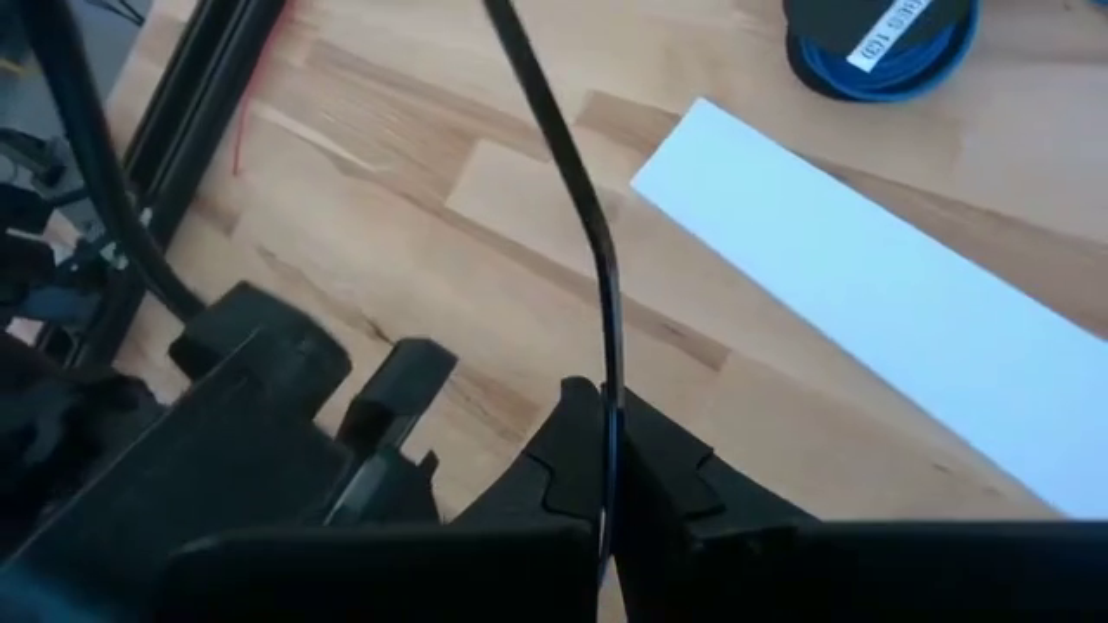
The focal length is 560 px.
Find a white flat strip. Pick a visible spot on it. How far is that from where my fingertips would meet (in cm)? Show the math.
Where the fingertips would meet: at (604, 409), depth ≈ 10.9 cm
White flat strip: at (866, 312), depth ≈ 21.4 cm
Ahead = object depth - fingertip depth = 21.4 - 10.9 = 10.5 cm
Right of the fingertips ≈ 11.1 cm
Down from the fingertips ≈ -1.9 cm
Total distance = sqrt(ahead^2 + right^2 + down^2) = sqrt(10.5^2 + 11.1^2 + (-1.9)^2) = 15.4 cm
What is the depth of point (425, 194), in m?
0.325
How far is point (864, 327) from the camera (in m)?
0.213
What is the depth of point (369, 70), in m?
0.365
